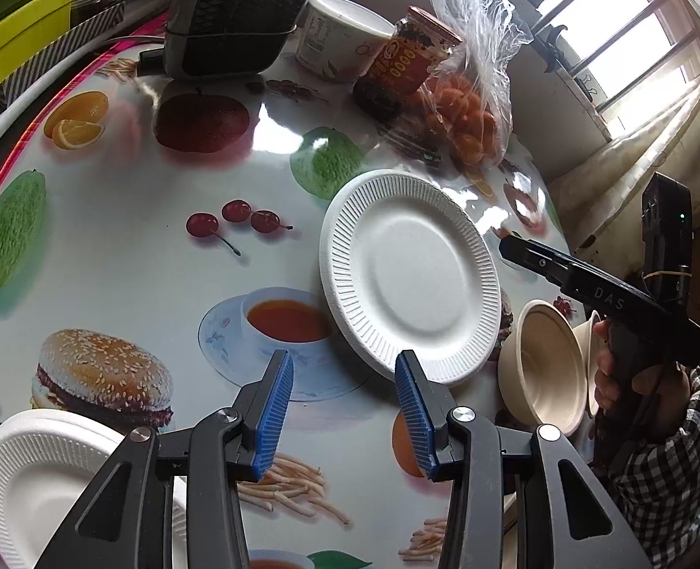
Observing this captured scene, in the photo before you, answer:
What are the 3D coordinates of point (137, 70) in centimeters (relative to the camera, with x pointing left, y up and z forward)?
(20.5, 20.9, 17.6)

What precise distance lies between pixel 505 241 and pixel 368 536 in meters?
0.228

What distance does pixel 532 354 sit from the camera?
26.2 centimetres

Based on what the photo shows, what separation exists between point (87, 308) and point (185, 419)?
0.278ft

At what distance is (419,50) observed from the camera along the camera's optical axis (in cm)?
21.9

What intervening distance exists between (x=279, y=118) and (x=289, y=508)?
0.296 meters

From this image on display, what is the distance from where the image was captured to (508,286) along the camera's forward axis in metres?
0.299

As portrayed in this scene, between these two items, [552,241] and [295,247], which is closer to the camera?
[295,247]

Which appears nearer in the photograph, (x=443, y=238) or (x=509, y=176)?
(x=443, y=238)

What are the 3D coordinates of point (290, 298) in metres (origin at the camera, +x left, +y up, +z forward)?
(0.036, -0.009, 0.180)

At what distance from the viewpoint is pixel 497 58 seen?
29.2 centimetres

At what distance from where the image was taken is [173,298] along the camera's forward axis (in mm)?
147

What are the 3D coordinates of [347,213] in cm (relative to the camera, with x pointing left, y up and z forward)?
(0.2, 4.9, 20.2)

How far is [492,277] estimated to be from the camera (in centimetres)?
25.9

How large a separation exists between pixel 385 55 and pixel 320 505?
1.257 feet

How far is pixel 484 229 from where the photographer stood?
0.317m

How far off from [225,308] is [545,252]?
21.2 centimetres

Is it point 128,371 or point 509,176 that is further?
point 509,176

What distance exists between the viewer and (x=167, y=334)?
0.455 feet

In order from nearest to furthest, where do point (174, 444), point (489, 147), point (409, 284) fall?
point (174, 444)
point (409, 284)
point (489, 147)

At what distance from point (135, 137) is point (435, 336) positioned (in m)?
0.280

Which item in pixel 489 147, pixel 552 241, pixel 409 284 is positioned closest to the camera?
pixel 409 284

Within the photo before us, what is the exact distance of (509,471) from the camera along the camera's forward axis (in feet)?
0.204
